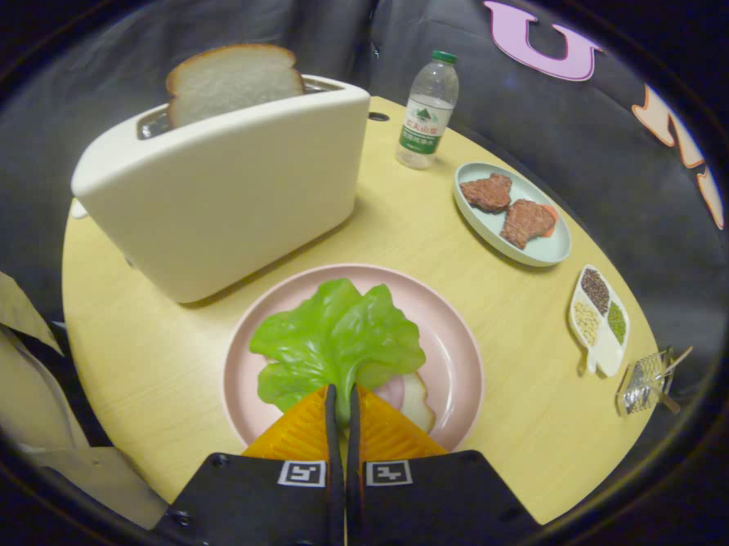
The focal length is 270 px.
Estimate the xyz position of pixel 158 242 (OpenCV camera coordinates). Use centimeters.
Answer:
(-12.2, -2.3, 12.5)

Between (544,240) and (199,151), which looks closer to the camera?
(199,151)

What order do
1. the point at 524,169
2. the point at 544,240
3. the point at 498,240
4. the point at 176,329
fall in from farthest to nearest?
the point at 524,169, the point at 544,240, the point at 498,240, the point at 176,329

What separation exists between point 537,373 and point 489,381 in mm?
69

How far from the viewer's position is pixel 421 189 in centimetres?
33.7

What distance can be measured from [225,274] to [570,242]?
0.419 meters

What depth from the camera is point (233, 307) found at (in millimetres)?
210

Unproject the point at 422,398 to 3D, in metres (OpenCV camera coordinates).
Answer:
(0.044, 0.106, 0.174)

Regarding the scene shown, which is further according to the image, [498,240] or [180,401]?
[498,240]

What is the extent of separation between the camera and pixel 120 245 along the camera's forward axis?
0.106 metres

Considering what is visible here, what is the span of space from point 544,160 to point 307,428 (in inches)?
25.15

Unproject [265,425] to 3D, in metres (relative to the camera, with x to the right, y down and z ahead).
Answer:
(-0.070, 0.126, 0.153)

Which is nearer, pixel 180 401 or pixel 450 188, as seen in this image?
pixel 180 401

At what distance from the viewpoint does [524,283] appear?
284 millimetres

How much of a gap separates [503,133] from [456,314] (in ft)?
1.750

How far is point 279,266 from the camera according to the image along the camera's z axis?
0.240m

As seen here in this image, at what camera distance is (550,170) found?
43.0 cm

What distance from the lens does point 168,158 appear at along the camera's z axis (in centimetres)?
8.9

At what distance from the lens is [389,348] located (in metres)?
0.149

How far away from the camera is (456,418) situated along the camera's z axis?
174 millimetres

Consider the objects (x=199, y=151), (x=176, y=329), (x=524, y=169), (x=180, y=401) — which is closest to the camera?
(x=199, y=151)

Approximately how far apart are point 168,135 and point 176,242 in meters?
0.078

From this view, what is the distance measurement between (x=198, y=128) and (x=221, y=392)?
7.36 inches
